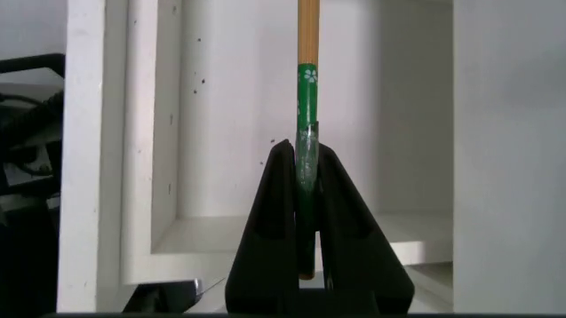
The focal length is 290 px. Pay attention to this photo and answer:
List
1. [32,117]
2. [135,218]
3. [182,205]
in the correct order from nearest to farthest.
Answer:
[135,218]
[182,205]
[32,117]

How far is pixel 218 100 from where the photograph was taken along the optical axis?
31.7 centimetres

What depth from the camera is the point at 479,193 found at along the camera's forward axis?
0.164 meters

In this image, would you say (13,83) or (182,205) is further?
(13,83)

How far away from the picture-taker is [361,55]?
34.5cm

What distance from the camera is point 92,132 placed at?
0.151 metres

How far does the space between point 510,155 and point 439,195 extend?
23.3cm

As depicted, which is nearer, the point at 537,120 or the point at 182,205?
the point at 537,120

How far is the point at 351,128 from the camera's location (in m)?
0.343

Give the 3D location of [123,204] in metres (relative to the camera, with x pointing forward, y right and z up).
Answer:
(0.173, -0.097, -0.028)

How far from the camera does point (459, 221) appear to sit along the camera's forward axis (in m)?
0.176

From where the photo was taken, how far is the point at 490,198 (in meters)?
0.158

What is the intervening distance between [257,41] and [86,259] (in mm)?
265

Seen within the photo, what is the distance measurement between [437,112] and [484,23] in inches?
8.41

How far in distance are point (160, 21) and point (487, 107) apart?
0.205m

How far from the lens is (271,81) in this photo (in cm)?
32.6

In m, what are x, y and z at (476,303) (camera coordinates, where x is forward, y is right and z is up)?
(0.163, 0.110, -0.082)
